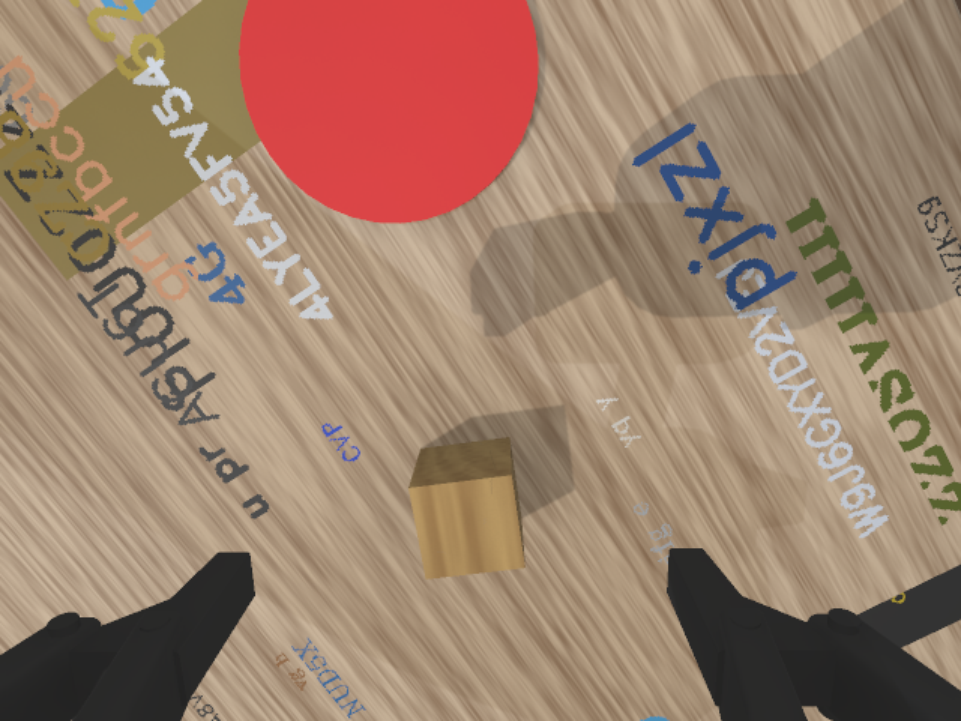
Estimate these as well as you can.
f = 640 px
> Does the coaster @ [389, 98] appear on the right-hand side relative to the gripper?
No.
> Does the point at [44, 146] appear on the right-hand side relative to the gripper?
No.
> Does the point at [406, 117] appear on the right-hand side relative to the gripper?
No.
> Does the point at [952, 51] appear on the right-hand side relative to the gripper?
Yes.
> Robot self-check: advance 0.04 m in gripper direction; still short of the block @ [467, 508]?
Yes.
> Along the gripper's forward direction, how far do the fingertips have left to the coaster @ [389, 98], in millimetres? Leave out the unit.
86
